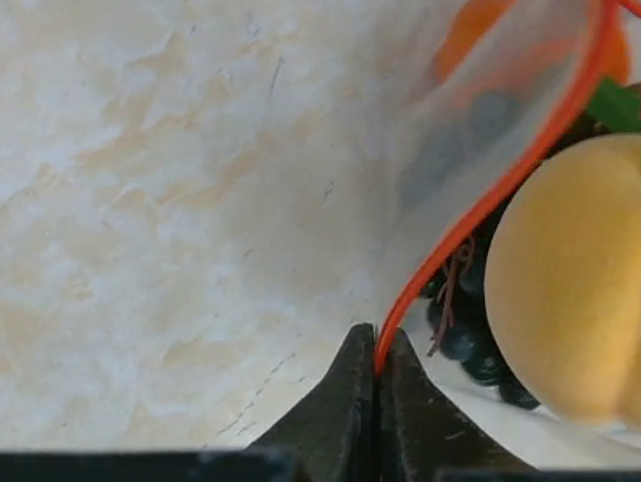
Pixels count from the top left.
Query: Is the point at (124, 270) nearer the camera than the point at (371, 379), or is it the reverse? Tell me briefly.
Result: The point at (371, 379), I think.
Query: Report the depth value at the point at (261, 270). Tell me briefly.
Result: Approximately 290 millimeters.
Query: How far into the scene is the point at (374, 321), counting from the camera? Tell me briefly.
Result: 298 millimeters or so.
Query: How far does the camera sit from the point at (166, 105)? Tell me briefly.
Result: Somewhere near 283 millimeters.
